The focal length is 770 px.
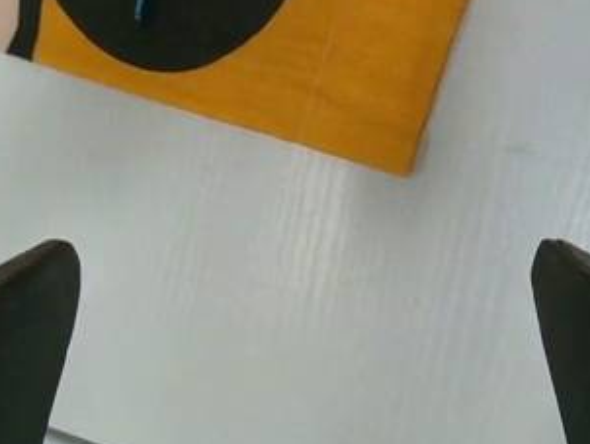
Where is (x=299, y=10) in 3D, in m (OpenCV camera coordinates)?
(0.002, -0.084, 0.300)

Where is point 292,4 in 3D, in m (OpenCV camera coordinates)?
(-0.001, -0.087, 0.300)

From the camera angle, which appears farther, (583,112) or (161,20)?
(161,20)

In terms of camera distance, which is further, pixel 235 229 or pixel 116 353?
pixel 116 353

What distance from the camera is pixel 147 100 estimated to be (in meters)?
0.323

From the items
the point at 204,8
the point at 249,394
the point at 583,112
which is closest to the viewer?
the point at 583,112

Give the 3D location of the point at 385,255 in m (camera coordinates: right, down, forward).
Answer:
(0.037, 0.013, 0.311)

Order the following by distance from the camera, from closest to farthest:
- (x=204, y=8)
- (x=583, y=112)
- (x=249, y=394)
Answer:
(x=583, y=112)
(x=204, y=8)
(x=249, y=394)

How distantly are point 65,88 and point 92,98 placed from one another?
0.044 feet

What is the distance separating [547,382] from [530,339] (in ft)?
0.060

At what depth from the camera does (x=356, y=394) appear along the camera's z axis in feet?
1.063

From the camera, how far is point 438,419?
31.8 centimetres

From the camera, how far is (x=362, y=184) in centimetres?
30.8

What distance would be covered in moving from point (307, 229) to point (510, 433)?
11.5cm

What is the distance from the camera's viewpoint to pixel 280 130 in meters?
0.310

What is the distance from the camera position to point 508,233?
11.73 inches

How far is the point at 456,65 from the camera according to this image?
29.1 centimetres

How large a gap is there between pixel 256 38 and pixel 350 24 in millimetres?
39

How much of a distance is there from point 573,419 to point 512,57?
0.186 meters

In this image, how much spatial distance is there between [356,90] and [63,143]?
13.2 cm

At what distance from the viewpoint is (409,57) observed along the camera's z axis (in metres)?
0.293

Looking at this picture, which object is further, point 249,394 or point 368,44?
point 249,394

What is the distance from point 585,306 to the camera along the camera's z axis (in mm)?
123
